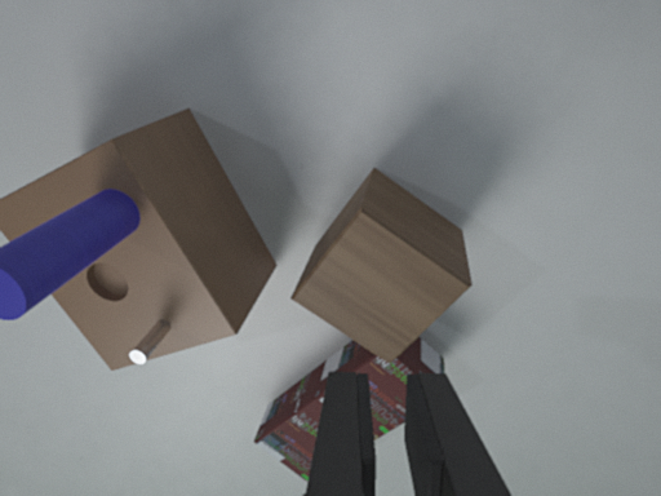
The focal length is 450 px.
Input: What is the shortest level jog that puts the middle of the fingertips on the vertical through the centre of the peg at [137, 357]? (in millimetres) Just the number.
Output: 89
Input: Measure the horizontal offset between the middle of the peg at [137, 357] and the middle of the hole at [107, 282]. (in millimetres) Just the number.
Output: 25
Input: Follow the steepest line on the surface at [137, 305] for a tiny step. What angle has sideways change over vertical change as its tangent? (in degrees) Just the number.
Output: 90
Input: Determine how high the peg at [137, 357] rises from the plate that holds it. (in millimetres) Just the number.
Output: 18
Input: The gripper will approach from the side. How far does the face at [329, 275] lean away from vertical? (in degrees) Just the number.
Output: 90
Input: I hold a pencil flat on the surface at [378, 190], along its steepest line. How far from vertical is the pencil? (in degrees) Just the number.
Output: 0
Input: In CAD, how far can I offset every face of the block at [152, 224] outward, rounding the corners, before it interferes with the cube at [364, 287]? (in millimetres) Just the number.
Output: 22
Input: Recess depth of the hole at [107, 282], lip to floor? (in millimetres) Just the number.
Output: 4
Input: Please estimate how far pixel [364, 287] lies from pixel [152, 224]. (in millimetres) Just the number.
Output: 73
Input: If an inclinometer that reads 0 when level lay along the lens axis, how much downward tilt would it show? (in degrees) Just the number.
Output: 61
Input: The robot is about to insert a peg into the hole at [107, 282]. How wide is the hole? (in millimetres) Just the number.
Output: 16
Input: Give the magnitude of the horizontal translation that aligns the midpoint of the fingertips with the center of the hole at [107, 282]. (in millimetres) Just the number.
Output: 104
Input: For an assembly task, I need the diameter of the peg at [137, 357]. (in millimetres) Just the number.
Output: 6
